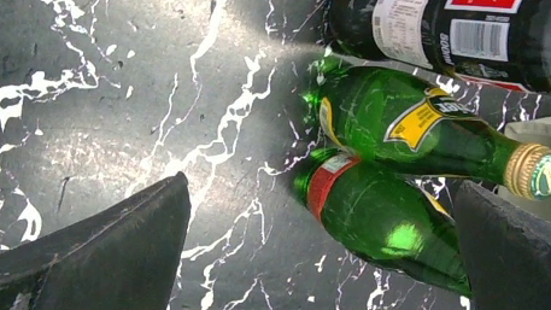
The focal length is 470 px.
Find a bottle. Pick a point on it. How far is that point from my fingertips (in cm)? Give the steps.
Where the fingertips would meet: pixel (319, 187), depth ≈ 14.9 cm
Bottle: pixel (386, 221), depth ≈ 30.0 cm
Forward = object depth - fingertip depth = 30.0 - 14.9 = 15.1 cm
Right of the fingertips ≈ 4.1 cm
Down from the fingertips ≈ 4.0 cm
Straight-line distance = √(forward² + right² + down²) = √(15.1² + 4.1² + 4.0²) = 16.1 cm
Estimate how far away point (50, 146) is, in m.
0.284
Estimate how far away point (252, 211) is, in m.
0.366
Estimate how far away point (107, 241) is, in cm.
9.6
